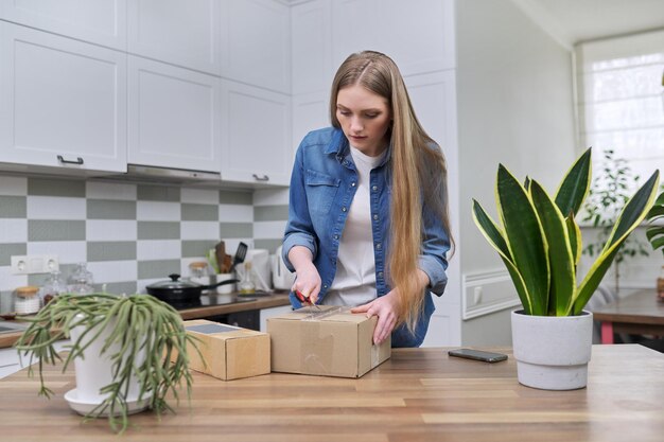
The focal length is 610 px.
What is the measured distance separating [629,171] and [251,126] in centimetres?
312

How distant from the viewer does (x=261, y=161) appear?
347 cm

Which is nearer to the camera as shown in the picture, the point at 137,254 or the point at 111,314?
the point at 111,314

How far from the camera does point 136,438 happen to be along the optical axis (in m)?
0.87

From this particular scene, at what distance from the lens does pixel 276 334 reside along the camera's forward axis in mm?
1258

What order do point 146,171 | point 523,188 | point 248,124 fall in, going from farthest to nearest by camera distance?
point 248,124
point 146,171
point 523,188

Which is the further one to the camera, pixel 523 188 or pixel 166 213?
pixel 166 213

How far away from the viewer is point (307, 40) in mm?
3646

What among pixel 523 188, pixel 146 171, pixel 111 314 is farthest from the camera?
pixel 146 171

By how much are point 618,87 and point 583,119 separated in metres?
0.36

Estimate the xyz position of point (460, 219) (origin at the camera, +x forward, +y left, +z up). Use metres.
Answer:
(3.08, -0.66, 0.01)

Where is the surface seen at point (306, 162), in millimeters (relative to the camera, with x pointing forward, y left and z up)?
(1712, 73, 165)

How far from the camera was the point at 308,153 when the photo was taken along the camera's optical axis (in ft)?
5.60

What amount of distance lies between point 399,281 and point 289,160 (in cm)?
233

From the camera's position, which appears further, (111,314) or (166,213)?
(166,213)

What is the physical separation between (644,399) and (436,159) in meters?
0.76

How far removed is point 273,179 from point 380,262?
2000mm

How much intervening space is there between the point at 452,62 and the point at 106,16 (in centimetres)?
165

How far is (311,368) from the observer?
122 centimetres

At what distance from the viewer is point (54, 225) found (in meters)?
2.78

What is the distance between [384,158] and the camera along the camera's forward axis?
5.48ft

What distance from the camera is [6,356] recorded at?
6.92 ft

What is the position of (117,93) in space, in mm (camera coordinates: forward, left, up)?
(2705, 959, 568)
